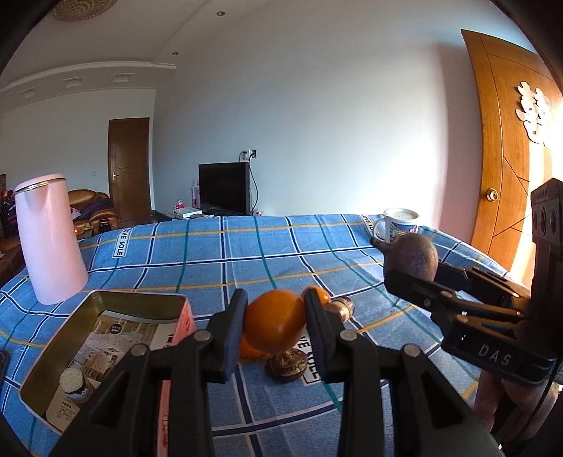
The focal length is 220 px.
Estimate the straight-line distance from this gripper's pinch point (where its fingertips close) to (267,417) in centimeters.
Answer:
11.1

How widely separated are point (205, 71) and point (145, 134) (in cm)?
225.6

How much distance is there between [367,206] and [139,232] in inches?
48.43

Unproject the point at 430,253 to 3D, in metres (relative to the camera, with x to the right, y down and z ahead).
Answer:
(0.113, 0.009, 0.127)

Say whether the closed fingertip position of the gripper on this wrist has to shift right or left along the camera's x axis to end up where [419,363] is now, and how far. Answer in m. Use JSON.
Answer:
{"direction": "right", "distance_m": 0.052}

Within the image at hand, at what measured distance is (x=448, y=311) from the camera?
8.5 cm

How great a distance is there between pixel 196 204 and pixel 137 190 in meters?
2.300

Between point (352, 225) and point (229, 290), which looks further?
point (352, 225)

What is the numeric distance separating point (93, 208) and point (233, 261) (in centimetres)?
340.3

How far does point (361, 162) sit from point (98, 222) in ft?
10.630

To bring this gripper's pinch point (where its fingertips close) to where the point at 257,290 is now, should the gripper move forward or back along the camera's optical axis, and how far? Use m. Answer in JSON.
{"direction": "forward", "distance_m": 0.194}

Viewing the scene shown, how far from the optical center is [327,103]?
3.970 feet

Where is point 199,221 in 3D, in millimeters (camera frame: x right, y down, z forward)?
(-172, -43, 467)

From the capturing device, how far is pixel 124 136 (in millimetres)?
3029

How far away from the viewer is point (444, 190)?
2.928 ft

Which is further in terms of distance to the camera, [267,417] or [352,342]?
[267,417]

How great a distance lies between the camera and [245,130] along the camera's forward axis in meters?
1.763

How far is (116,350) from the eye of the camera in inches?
6.88

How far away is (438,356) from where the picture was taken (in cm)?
17.0

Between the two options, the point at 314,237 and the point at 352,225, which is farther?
the point at 352,225

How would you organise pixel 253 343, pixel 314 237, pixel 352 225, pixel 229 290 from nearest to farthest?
pixel 253 343 → pixel 229 290 → pixel 314 237 → pixel 352 225

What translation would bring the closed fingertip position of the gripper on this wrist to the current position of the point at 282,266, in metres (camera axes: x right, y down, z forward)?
(0.013, 0.014, 0.276)

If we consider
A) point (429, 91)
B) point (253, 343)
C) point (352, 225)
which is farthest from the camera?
point (429, 91)

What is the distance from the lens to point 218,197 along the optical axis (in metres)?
1.944

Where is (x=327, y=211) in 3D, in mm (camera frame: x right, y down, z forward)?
(360, -205, 1448)

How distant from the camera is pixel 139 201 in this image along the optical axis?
3.682m

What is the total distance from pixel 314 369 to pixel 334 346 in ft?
0.475
